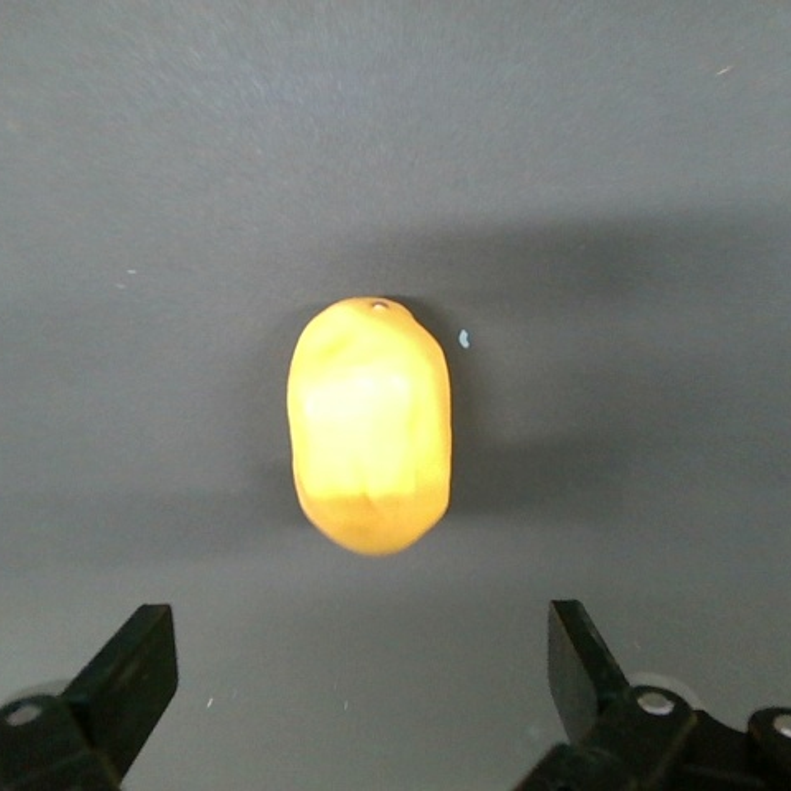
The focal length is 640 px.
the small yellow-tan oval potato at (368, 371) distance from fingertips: 0.078 m.
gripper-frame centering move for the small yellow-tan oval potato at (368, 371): Left: 0.001 m, then up: 0.069 m.
